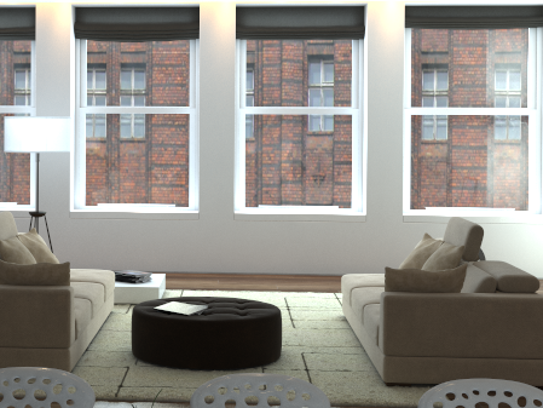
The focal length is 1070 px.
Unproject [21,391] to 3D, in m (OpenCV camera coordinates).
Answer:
(-1.51, 1.13, 6.42)

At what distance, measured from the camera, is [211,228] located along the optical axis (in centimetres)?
1197

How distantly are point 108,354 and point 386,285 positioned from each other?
2.04m

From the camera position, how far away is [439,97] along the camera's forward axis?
40.5 ft

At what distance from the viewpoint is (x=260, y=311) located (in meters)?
7.44

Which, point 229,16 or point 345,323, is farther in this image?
point 229,16

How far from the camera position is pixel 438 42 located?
12.3 metres

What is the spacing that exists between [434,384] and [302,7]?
6.18 meters

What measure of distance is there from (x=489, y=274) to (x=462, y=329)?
1.70 ft

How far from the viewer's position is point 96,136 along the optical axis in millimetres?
12186

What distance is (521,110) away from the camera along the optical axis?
40.5 ft

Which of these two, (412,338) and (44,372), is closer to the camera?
(44,372)

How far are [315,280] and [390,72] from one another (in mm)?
2421

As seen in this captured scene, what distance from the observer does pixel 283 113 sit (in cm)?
1224

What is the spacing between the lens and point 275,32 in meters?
12.1

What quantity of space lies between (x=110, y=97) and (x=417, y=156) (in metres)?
3.55

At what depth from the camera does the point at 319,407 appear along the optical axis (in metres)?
3.40

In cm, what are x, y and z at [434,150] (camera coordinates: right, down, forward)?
(182, -61, 1234)

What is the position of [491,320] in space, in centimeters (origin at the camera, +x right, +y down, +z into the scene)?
(133, 70, 683)

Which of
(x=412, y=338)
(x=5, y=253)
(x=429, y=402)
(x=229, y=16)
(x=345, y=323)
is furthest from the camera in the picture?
(x=229, y=16)

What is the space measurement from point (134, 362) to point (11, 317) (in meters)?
1.00

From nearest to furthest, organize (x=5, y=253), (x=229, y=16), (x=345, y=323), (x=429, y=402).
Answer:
(x=429, y=402)
(x=5, y=253)
(x=345, y=323)
(x=229, y=16)

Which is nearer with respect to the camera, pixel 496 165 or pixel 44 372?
pixel 44 372
